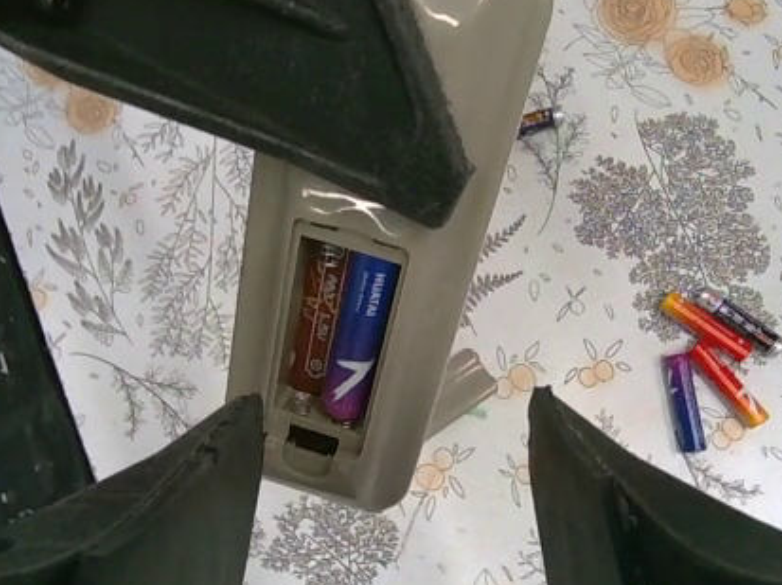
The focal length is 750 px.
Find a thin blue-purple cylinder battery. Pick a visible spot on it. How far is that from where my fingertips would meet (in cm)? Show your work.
Where the fingertips would meet: at (395, 412), depth: about 14.9 cm
Thin blue-purple cylinder battery: at (373, 279), depth: about 15.0 cm
Ahead = object depth - fingertip depth = 15.0 - 14.9 = 0.1 cm
Right of the fingertips: about -0.4 cm
Down from the fingertips: about -2.7 cm
Total distance = sqrt(ahead^2 + right^2 + down^2) = sqrt(0.1^2 + (-0.4)^2 + (-2.7)^2) = 2.7 cm
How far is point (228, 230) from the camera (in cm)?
36.3
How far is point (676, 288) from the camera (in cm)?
34.2
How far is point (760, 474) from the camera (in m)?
0.321
